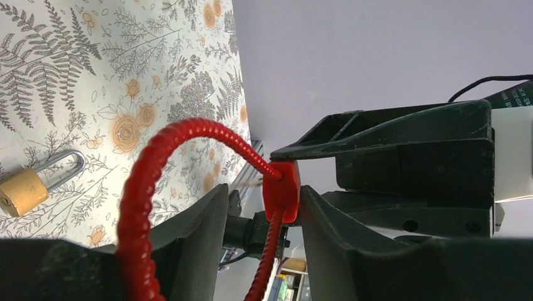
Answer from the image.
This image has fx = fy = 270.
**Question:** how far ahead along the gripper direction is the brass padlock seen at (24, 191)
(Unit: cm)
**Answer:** 2.9 centimeters

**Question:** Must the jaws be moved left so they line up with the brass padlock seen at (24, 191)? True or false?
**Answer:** True

